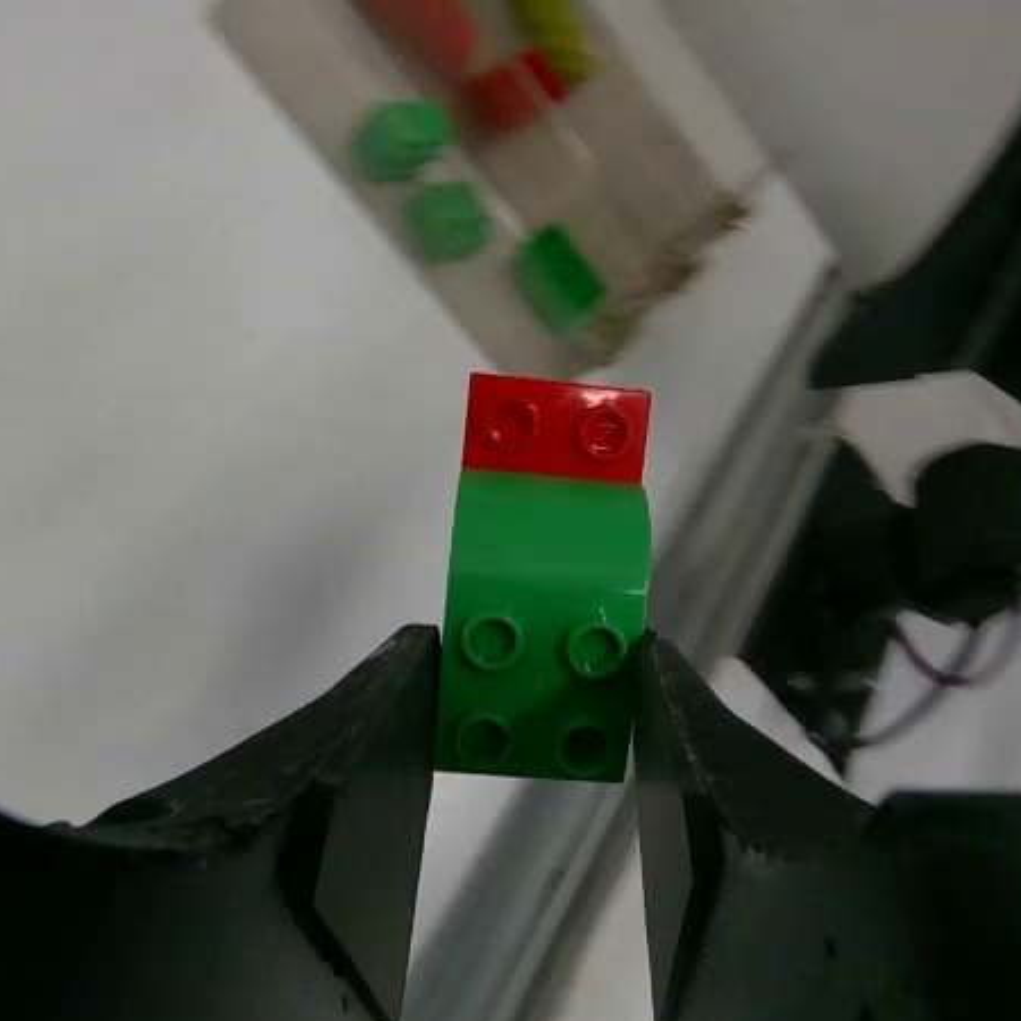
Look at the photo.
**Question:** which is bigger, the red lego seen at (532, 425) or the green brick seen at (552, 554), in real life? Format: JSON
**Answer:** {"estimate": "green brick"}

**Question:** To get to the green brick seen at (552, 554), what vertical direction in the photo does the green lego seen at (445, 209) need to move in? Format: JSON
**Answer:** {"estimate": "down"}

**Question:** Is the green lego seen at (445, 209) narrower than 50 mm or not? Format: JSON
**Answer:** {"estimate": true}

